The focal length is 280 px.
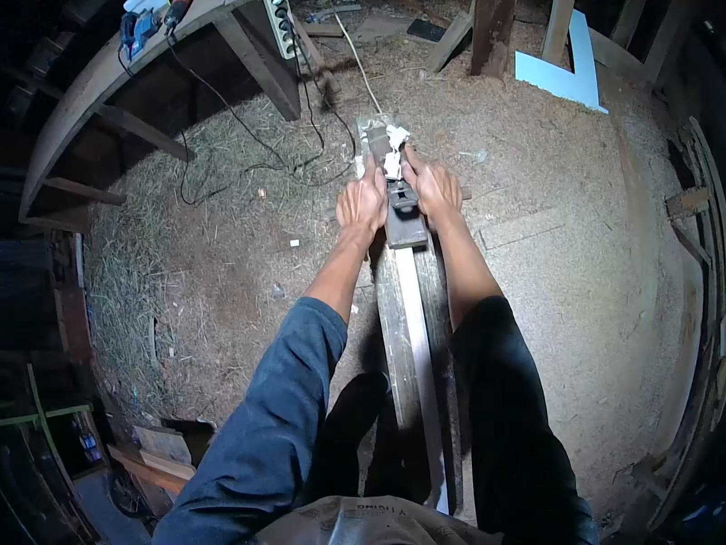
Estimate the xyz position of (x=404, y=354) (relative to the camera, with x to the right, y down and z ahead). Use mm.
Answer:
(93, 183, 602)

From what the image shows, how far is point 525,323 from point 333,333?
3.208 feet

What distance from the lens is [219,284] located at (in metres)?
1.201

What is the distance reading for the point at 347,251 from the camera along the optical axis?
422 mm

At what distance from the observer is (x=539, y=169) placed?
1.006 m

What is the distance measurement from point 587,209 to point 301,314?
133.7cm

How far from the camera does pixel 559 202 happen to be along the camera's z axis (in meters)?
1.000

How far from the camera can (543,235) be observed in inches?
39.20

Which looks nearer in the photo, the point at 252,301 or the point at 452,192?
the point at 452,192

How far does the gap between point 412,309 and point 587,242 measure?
1.049 m

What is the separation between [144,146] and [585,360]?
2.710 m

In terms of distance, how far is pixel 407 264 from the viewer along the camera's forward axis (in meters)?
0.514

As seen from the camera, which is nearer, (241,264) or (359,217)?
(359,217)

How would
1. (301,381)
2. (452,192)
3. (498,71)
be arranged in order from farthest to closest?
(498,71)
(452,192)
(301,381)

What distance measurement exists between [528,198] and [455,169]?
0.346m

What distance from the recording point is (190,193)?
1.213 meters

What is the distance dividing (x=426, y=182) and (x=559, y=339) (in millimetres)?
1010

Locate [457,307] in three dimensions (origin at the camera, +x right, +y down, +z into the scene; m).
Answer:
(0.118, 0.044, 0.336)

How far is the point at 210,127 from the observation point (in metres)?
1.193

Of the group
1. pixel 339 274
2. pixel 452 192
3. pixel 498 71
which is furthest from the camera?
pixel 498 71

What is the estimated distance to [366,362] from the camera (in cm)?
112.0

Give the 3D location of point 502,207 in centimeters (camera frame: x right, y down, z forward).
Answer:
(57.8, -27.3, 104.0)
